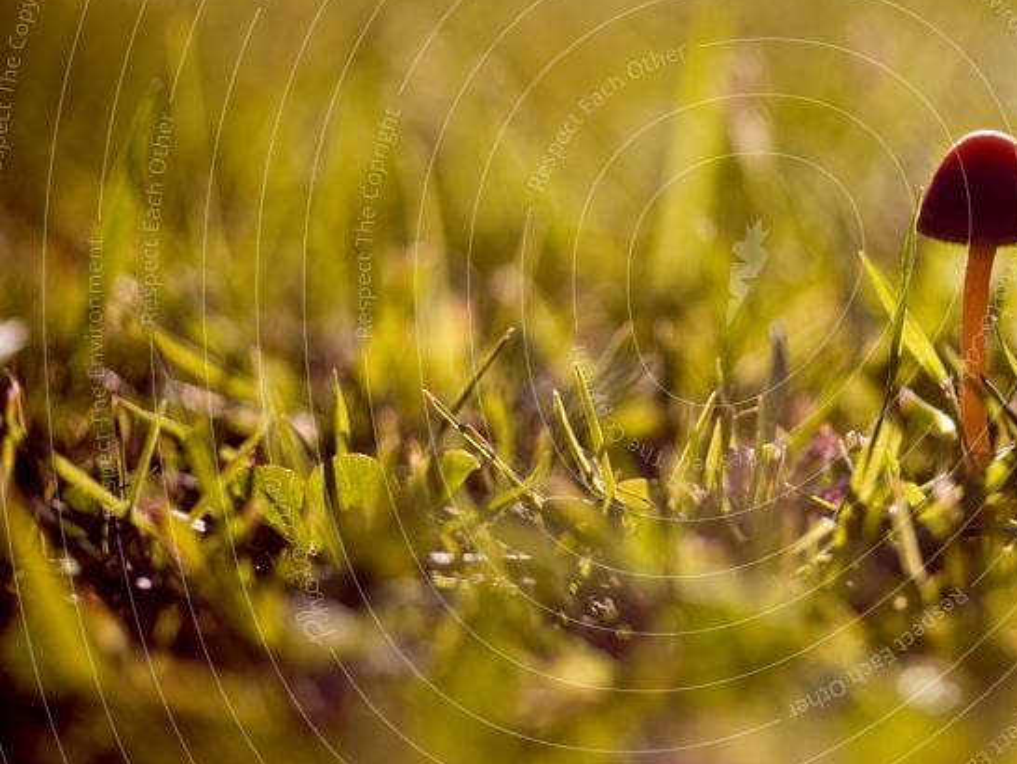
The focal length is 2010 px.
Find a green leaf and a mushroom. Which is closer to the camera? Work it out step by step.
Green leaf: at (909, 325), depth ≈ 31.4 cm
Mushroom: at (984, 222), depth ≈ 28.3 cm
Compare the depths: 28.3 < 31.4
Closer: mushroom
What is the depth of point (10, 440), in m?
0.290
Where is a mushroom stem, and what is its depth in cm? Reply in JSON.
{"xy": [976, 354], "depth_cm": 29.3}
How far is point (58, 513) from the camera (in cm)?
28.4
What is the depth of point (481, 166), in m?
0.380
